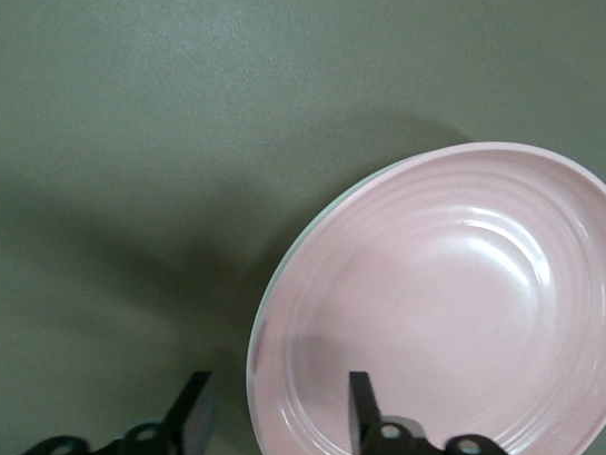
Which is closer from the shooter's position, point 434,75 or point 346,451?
point 434,75

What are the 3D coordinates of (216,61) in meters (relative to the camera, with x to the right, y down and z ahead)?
(-0.035, -0.068, 0.177)

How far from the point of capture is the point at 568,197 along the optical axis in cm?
19.5

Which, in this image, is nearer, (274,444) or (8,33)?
(8,33)

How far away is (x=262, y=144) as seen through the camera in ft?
0.61

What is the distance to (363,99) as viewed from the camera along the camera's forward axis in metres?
0.19

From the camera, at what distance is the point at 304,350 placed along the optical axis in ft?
0.66

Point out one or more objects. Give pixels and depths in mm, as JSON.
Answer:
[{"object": "dull tabletop", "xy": [116, 127], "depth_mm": 174}]

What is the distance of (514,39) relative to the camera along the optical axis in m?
0.20

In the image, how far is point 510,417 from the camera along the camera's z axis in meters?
0.23

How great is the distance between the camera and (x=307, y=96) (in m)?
0.19

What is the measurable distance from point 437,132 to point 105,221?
154mm

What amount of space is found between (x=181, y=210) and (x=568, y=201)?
6.90 inches

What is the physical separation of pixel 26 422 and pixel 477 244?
223mm

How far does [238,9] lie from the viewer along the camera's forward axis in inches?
6.86

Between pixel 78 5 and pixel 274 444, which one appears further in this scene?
pixel 274 444

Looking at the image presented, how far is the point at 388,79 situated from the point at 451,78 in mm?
31

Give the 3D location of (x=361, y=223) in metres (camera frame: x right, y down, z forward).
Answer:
(0.026, -0.002, 0.188)
